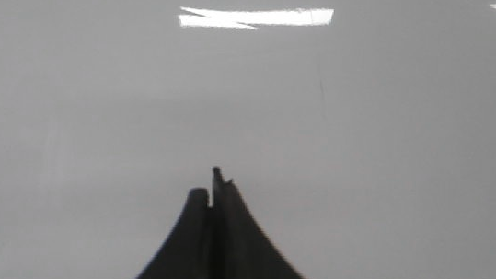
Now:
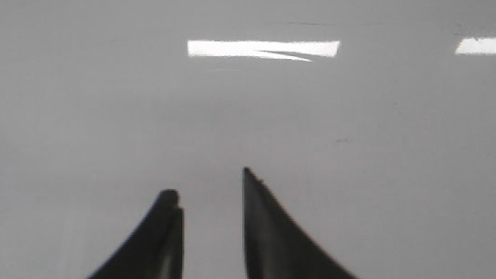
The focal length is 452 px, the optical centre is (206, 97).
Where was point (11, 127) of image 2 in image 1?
out of view
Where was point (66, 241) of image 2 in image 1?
[25, 86]
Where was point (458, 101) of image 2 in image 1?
out of view
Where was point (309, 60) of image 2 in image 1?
out of view
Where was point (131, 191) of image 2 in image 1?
[99, 24]
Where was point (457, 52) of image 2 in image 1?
out of view
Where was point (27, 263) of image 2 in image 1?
out of view
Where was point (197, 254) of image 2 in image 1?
[179, 97]
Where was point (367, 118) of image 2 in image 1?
out of view
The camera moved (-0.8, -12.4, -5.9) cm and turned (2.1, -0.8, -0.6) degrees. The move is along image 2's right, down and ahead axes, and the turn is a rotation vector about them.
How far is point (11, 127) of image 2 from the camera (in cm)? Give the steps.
In image 1: out of view, so can't triangulate
Depth by eye ~ 39.9 cm
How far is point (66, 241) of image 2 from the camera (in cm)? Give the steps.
In image 1: (25, 86)
Lens distortion: small
Without the rotation = (25, 86) rotated by (-2.1, 0.8, 0.6) degrees = (32, 101)
Shift in y = 101 - 241 = -140 px
Pixels from centre = 101 - 97 = 4 px
Depth = (focal length * move down - pixels from centre * move ahead) / shift = (452 * (-12.4) - 4 * (-5.9)) / (-140) = (-5604.8 - (-23.6)) / (-140) = -5581.2 / (-140) = 39.9 cm
